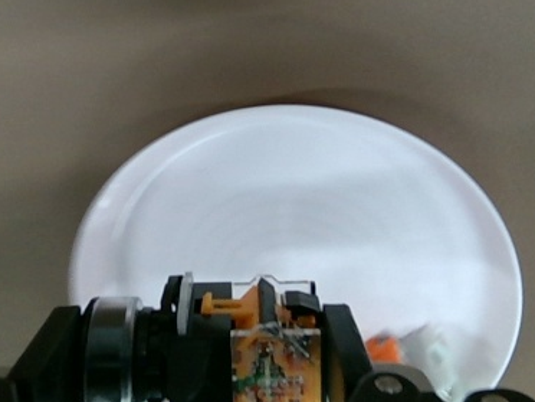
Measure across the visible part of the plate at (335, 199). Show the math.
Physical span ≈ 17.1 cm
Edge pixels: (107, 180), (521, 288)
Span in pixels = sqrt((521 - 107)^2 + (288 - 180)^2) = 428 px
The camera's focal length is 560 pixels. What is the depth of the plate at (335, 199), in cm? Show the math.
Depth = focal length * physical span / span in pixels = 560 * 17.1 / 428 = 22.4 cm
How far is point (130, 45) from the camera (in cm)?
21.7
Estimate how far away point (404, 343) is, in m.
0.240
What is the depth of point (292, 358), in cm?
14.0
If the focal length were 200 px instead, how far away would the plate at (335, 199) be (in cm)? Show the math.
Depth = focal length * physical span / span in pixels = 200 * 17.1 / 428 = 8.0 cm
